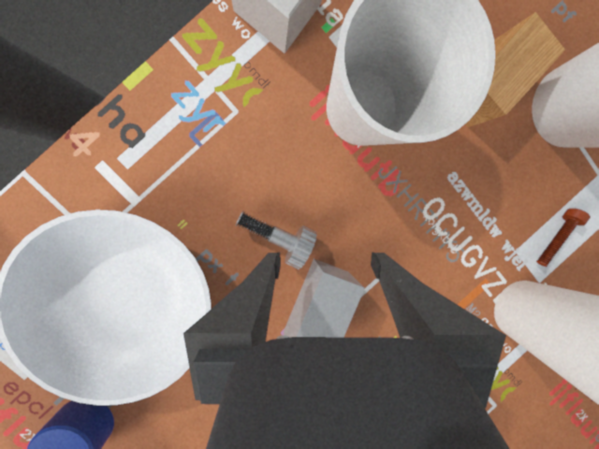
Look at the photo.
A string stretched from the bolt near column 283, row 238 to the bowl near column 100, row 307 would measure 14cm.
In camera coordinates, the cup near column 409, row 70 has a depth of 18cm.
The camera sees the cylinder near column 75, row 427 at a depth of 18cm.
The point at column 367, row 153 lies at roughly 21cm from the camera.
